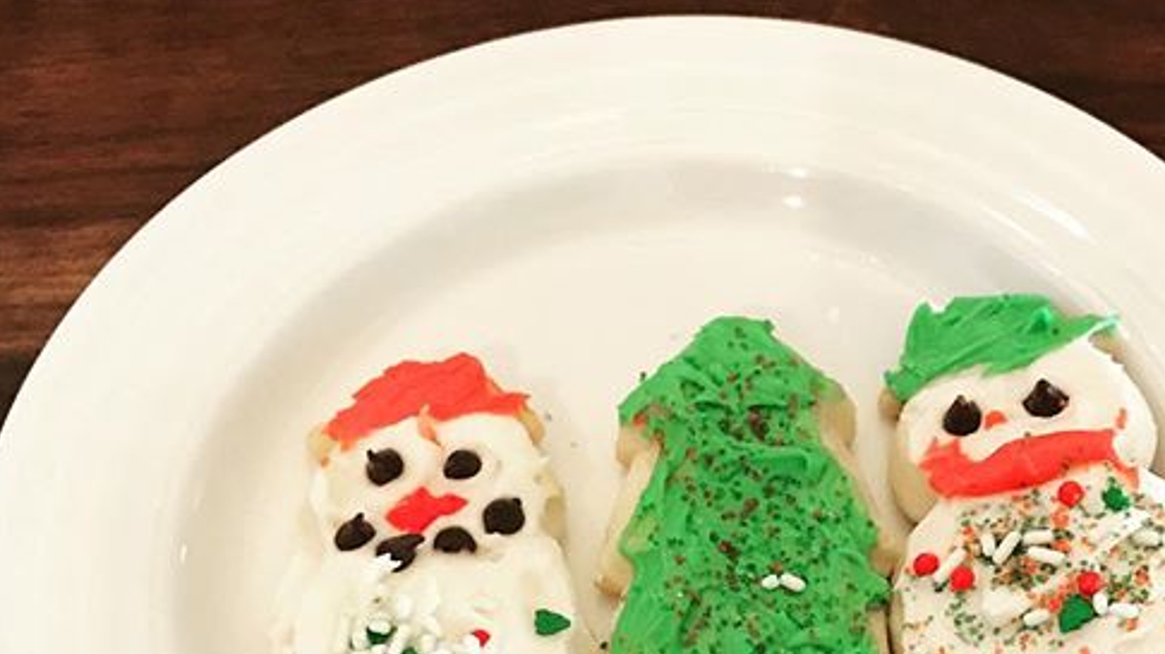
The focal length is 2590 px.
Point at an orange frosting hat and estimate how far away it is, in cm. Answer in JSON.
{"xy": [423, 396], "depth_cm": 46.6}
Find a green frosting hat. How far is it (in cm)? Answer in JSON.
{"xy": [984, 338], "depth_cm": 46.4}
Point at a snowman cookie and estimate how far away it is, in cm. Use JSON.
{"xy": [427, 614], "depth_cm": 44.2}
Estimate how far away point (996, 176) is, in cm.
47.9
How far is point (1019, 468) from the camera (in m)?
0.452
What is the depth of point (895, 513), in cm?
47.3
